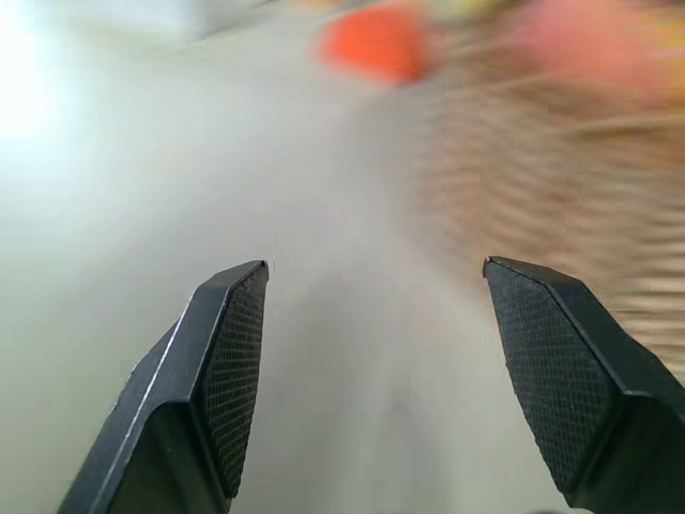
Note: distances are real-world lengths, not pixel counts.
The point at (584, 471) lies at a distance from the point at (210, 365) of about 0.06 metres.
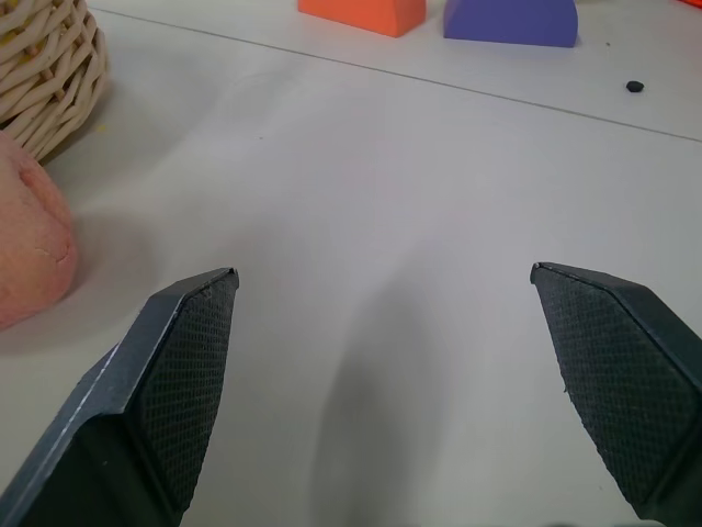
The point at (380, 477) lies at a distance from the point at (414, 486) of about 0.01 metres.
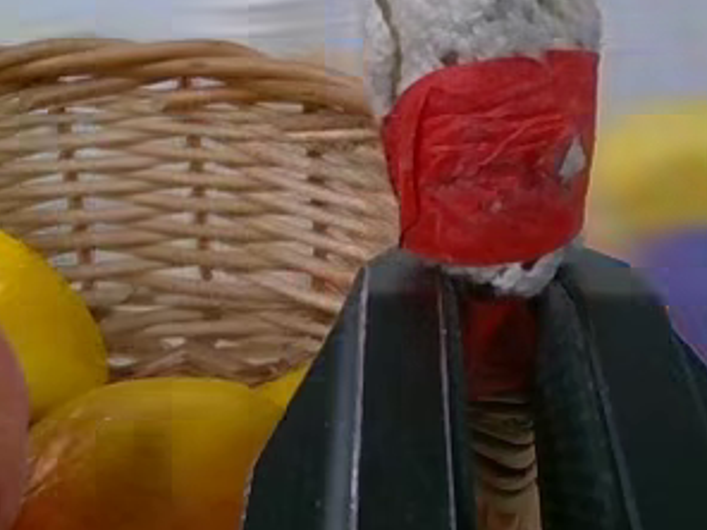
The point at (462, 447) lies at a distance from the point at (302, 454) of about 0.01 metres.
